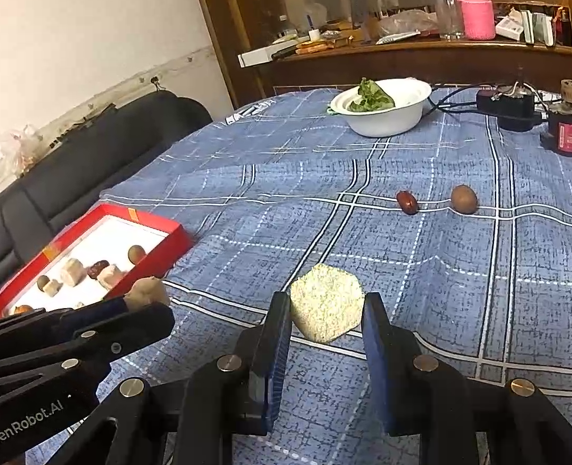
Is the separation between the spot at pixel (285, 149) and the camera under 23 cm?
no
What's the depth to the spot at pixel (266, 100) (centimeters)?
The depth is 77.7 cm.
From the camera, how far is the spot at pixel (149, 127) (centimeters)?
Approximately 131.7 cm.
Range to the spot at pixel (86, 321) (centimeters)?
Close to 14.3 cm.
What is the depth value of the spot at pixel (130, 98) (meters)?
I'd estimate 1.386 m.
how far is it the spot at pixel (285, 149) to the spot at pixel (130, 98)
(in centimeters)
My estimate is 130.5 cm.
